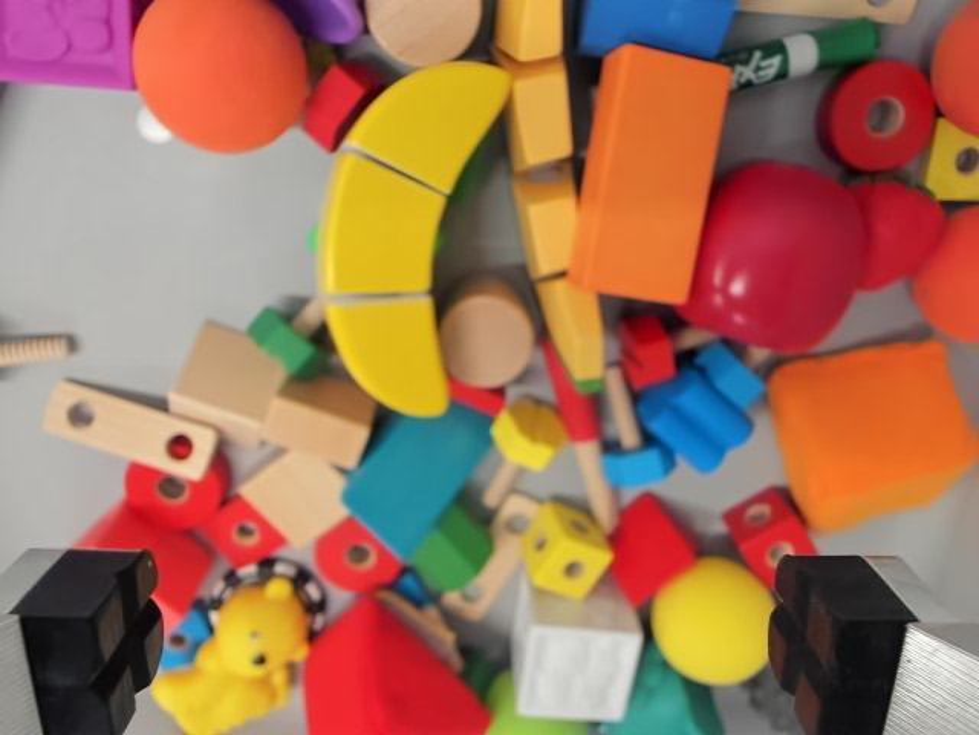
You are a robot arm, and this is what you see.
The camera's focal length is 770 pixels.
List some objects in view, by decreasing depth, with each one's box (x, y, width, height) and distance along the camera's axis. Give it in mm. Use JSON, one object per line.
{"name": "wooden strip with holes", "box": [441, 493, 99, 129], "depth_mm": 426}
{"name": "teal rectangular block", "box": [600, 643, 124, 92], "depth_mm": 409}
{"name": "yellow bear figurine", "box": [151, 577, 158, 158], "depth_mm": 404}
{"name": "white cube", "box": [512, 574, 132, 149], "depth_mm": 388}
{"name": "yellow ball", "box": [652, 557, 122, 129], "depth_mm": 376}
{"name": "wooden strip with holes", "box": [44, 380, 175, 101], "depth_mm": 371}
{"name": "orange cube", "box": [768, 340, 211, 191], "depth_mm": 363}
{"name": "teal rectangular block", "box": [343, 404, 150, 156], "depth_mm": 363}
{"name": "red toy apple", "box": [851, 181, 94, 110], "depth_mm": 324}
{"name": "green marker", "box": [717, 18, 163, 72], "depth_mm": 322}
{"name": "red toy apple", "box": [678, 162, 189, 190], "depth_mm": 300}
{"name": "orange rectangular block", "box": [569, 44, 162, 259], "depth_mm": 294}
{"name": "purple block", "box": [0, 0, 135, 89], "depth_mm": 280}
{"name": "orange ball", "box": [133, 0, 174, 153], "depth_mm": 266}

